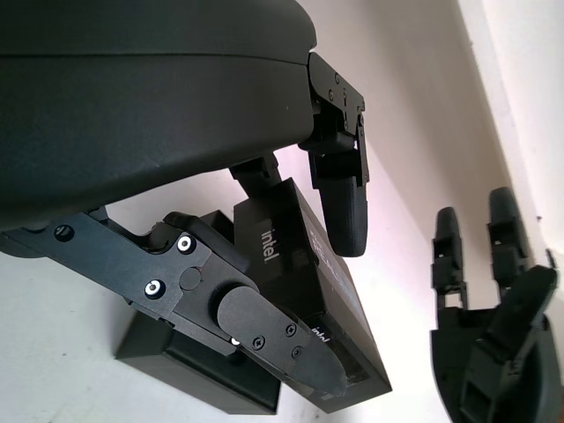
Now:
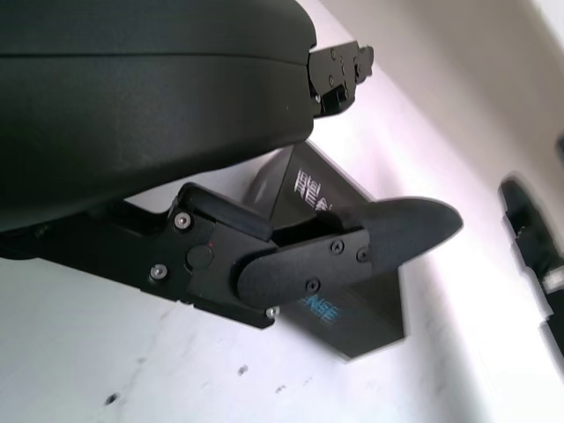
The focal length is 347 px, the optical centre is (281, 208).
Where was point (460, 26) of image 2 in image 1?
[388, 48]
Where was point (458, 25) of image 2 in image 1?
[387, 46]
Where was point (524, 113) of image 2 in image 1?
[428, 136]
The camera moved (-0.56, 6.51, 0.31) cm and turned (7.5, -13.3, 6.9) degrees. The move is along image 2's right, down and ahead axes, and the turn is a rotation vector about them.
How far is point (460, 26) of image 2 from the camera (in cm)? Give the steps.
In image 1: (388, 48)
Lens distortion: small
Corrected for the turn = (388, 48) rotated by (-7.5, 13.3, -6.9) degrees = (456, 71)
Shift in y = 71 - 26 = 45 px
Pixels from centre = 71 - 208 = -137 px
Depth = (focal length · move down - pixels from centre · move ahead) / shift = (347 · 6.51 - (-137) · 0.31) / 45 = (2258.97 - (-42.47)) / 45 = 2301.44 / 45 = 51.1 cm
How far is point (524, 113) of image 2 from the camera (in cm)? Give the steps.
In image 1: (428, 136)
Lens distortion: small
Corrected for the turn = (428, 136) rotated by (-7.5, 13.3, -6.9) degrees = (522, 152)
Shift in y = 152 - 113 = 39 px
Pixels from centre = 152 - 208 = -56 px
Depth = (focal length · move down - pixels from centre · move ahead) / shift = (347 · 6.51 - (-56) · 0.31) / 39 = (2258.97 - (-17.36)) / 39 = 2276.33 / 39 = 58.4 cm
